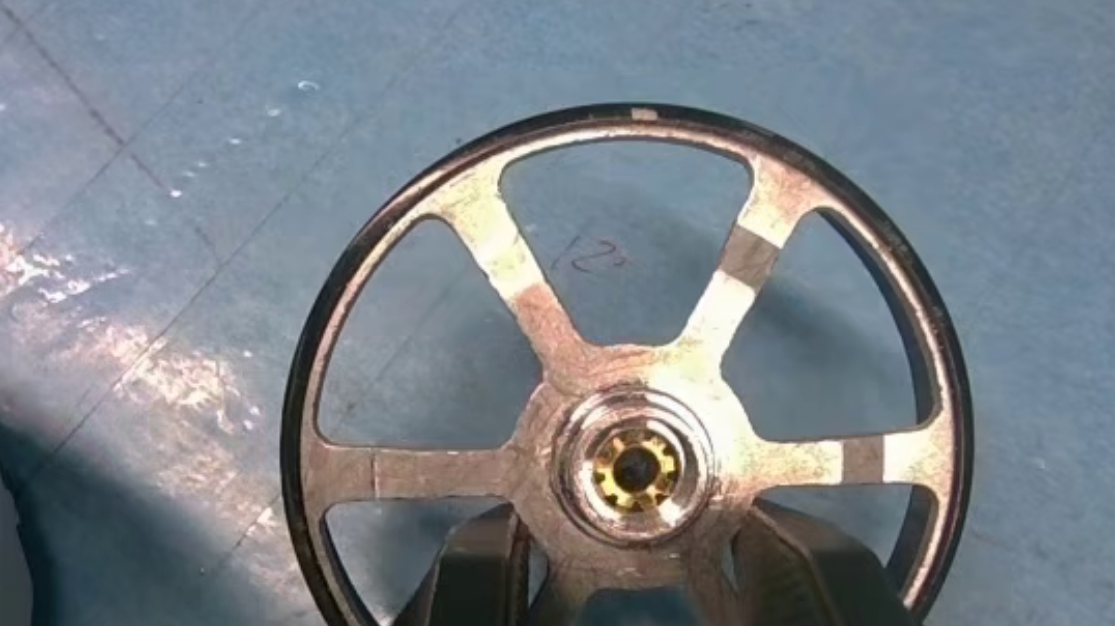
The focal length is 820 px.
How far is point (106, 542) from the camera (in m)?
0.133
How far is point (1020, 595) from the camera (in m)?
0.127
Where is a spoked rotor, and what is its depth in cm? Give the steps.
Location: (633, 467)
Endpoints: (288, 386), (968, 413)
Size in the image = sqrt((968 - 288)^2 + (413 - 386)^2) = 681 px
Real size: about 8.0 cm
Distance = focal length * real size / size in the image = 820 * 8.0 / 681 = 9.6 cm
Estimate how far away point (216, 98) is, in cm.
15.7
